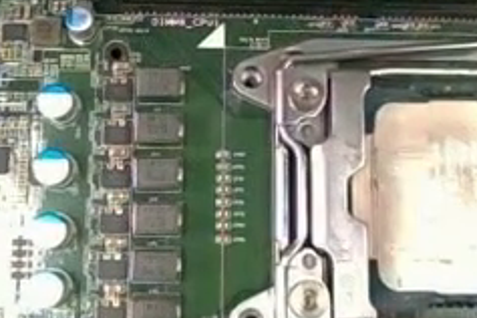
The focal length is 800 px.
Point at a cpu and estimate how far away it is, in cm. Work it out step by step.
Location: (461, 200)
Endpoints: (458, 99), (458, 294)
Size in pixels = 294 − 99 = 195 px
Real size ≈ 4.5 cm
Depth = focal length × real size ÷ size in pixels = 800 × 4.5 ÷ 195 = 18.5 cm
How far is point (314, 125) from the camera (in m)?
0.187
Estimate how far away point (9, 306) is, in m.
0.179
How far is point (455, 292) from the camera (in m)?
0.179
